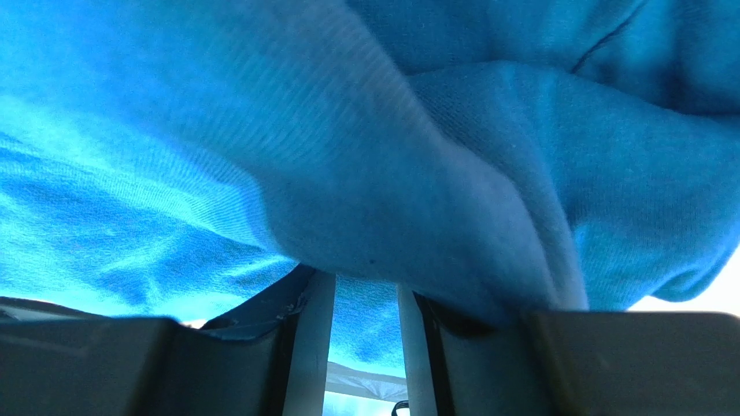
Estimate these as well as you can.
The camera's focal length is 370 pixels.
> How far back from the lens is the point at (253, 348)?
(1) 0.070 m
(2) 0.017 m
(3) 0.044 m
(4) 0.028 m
(3) 0.044 m
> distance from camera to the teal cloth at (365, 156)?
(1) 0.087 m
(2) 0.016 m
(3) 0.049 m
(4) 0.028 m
(1) 0.087 m
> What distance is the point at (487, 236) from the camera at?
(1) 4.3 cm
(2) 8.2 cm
(2) 8.2 cm
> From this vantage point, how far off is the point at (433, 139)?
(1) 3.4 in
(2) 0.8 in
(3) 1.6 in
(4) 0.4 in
(1) 3.4 in
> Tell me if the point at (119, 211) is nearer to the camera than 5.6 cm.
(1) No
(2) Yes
(1) No
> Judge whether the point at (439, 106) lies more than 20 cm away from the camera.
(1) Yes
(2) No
(2) No
